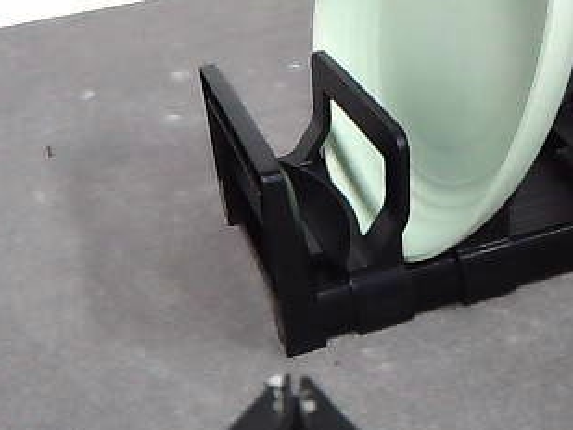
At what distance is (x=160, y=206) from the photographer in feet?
1.437

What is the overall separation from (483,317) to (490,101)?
85 mm

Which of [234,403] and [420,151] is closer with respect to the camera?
[234,403]

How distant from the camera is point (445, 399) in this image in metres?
0.295

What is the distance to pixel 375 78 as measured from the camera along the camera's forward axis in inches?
15.82

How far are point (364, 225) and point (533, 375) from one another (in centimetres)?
10.4

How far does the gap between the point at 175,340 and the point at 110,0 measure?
0.506 m

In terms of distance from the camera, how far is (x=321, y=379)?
0.311 m

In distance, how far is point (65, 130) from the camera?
539 mm

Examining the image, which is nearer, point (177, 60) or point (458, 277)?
point (458, 277)

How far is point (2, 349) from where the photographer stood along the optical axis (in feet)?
1.143

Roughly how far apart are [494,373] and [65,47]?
0.488 m

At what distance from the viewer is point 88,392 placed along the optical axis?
0.320m

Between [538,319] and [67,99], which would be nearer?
[538,319]

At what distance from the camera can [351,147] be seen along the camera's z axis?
0.402 meters

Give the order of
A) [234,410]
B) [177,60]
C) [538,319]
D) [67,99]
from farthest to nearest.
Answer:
1. [177,60]
2. [67,99]
3. [538,319]
4. [234,410]

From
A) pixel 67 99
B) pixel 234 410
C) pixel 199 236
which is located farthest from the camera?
pixel 67 99

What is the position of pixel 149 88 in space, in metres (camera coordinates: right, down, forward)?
(-0.095, -0.088, 0.583)

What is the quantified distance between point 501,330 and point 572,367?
0.102 ft

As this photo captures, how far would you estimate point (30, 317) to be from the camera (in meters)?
0.366

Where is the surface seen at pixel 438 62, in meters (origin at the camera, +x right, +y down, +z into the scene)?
(0.065, -0.065, 0.360)

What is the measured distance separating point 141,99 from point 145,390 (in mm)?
293

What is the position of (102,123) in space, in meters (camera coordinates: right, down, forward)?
(-0.117, -0.059, 0.541)
